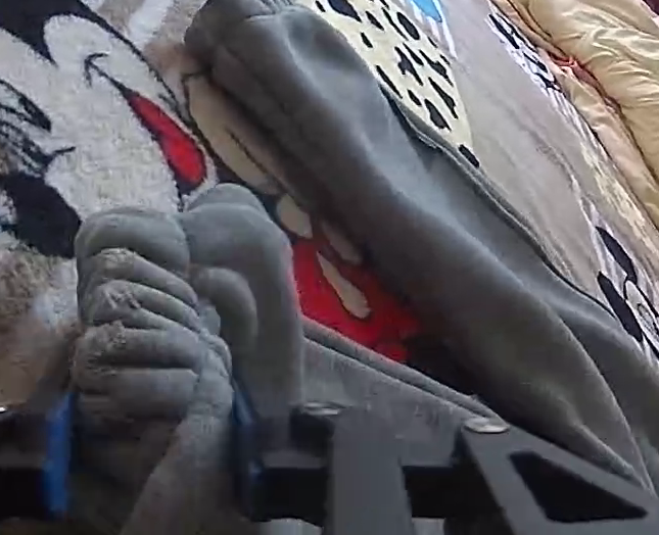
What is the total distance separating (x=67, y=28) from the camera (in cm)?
24.8

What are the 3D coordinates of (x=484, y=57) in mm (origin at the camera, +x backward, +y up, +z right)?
(-791, 220, 174)

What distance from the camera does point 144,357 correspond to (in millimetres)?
138

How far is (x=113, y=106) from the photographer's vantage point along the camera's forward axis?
9.44 inches

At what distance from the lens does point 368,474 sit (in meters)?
0.089

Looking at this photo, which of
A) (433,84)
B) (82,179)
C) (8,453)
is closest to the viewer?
(8,453)

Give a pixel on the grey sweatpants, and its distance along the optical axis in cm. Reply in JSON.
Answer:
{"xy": [356, 146], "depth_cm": 29.4}

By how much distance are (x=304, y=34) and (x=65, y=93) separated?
0.403ft

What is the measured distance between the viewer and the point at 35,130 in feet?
0.666

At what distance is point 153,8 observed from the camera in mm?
306

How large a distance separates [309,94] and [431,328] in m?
0.104

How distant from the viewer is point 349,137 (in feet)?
0.964

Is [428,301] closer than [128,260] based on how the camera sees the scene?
No

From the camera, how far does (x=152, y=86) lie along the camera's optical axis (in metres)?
0.264

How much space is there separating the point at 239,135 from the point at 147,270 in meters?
0.146

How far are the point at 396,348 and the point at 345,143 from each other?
0.263 ft

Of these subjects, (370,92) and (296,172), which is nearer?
(296,172)

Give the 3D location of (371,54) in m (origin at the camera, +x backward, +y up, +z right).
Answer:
(-0.473, 0.134, 0.029)
